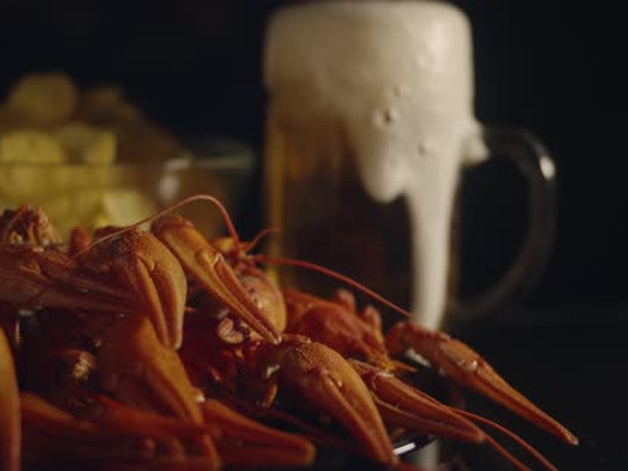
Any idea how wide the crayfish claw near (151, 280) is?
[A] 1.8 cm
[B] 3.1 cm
A
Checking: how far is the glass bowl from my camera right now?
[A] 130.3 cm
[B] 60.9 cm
B
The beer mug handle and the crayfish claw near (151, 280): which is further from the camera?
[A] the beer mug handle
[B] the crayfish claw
A
